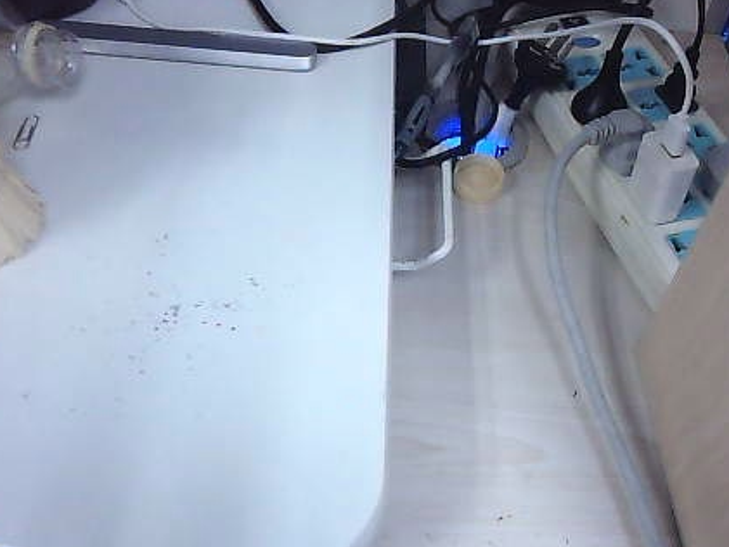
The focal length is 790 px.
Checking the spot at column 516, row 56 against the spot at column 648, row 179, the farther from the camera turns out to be the spot at column 516, row 56.
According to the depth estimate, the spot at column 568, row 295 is 44.8 centimetres from the camera.
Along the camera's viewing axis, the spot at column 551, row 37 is 51.8 centimetres out.
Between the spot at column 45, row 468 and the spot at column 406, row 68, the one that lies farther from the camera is the spot at column 406, row 68.
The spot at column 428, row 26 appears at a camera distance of 54.3 centimetres.
